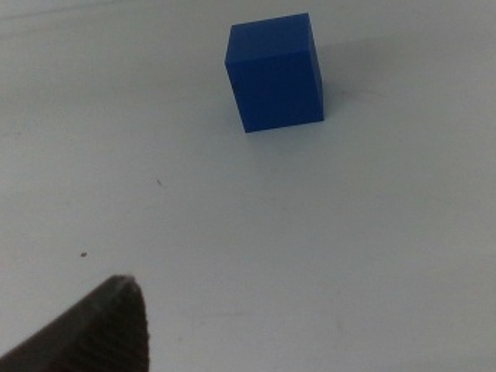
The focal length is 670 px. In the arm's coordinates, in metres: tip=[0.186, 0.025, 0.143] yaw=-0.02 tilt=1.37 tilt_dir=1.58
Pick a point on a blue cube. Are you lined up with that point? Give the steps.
Blue cube: at (278, 73)
Spot straight below the gripper: below the picture
Offset right in the picture ≈ -0.044 m
Offset up in the picture ≈ 0.275 m
Picture right, in the arm's axes = (cos(yaw), sin(yaw)) = (cos(-0.02), sin(-0.02)) = (1.000, -0.020)
Picture up, in the arm's axes = (-sin(yaw), cos(yaw)) = (0.020, 1.000)
Move = offset right × picture right + offset up × picture up = -0.044 × (1.000, -0.020) + 0.275 × (0.020, 1.000) = (-0.038, 0.276) m
Goal = tip + move = (0.186, 0.025) + (-0.038, 0.276) = (0.148, 0.301) m
Length of the move = √((-0.038)² + 0.276²) = 0.279 m
Lined up (within 0.02 m)? 0.279 ≥ 0.02, so no
